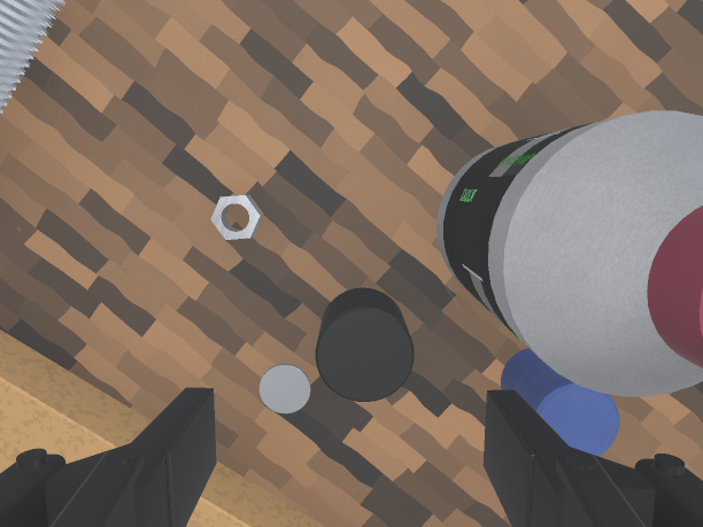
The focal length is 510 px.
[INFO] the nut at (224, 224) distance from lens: 192 millimeters
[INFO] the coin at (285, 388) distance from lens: 207 millimeters
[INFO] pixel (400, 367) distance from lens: 173 millimeters
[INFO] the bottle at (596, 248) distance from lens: 94 millimeters
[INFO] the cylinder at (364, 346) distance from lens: 172 millimeters
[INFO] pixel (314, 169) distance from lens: 195 millimeters
